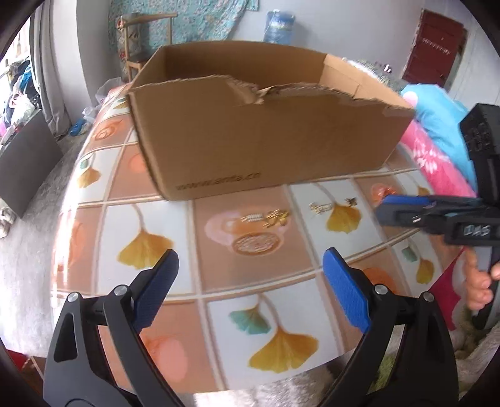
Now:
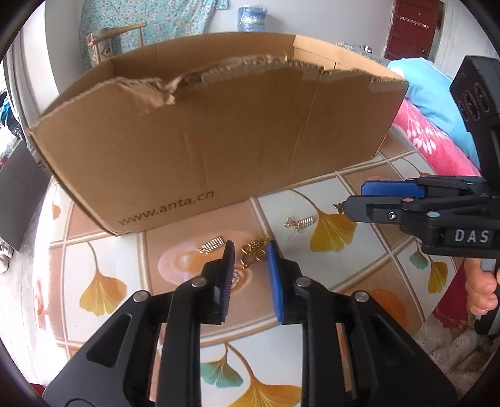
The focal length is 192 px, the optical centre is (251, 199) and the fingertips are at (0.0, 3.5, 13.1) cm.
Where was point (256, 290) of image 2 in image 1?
[285, 252]
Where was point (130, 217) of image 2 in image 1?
[188, 184]
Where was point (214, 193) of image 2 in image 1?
[260, 174]
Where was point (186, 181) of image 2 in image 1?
[244, 161]
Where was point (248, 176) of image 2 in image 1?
[288, 165]
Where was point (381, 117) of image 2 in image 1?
[390, 136]
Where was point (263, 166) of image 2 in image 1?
[300, 158]
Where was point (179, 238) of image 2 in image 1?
[226, 207]
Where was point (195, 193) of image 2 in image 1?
[247, 172]
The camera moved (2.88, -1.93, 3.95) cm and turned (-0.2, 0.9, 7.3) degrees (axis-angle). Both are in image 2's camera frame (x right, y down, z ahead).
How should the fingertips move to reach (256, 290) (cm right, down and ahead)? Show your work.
In image 1: (285, 252)
Lens distortion: too large to triangulate
Estimated depth ≈ 11.6 cm
Right of the camera ≈ 0.3 cm
Down from the camera ≈ 6.0 cm
Offset = (right, down, depth) - fingertips = (0.3, 6.0, 11.6) - (0.0, 3.5, 13.1) = (0.3, 2.5, -1.5) cm
Would closing now pinch that exact spot? no
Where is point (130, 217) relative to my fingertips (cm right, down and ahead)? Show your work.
In image 1: (188, 184)
Lens distortion: too large to triangulate
Estimated depth ≈ 11.7 cm
Right of the camera ≈ -8.6 cm
Down from the camera ≈ 1.3 cm
Offset = (right, down, depth) - fingertips = (-8.6, 1.3, 11.7) - (0.0, 3.5, 13.1) = (-8.6, -2.2, -1.4) cm
Would closing now pinch that exact spot? no
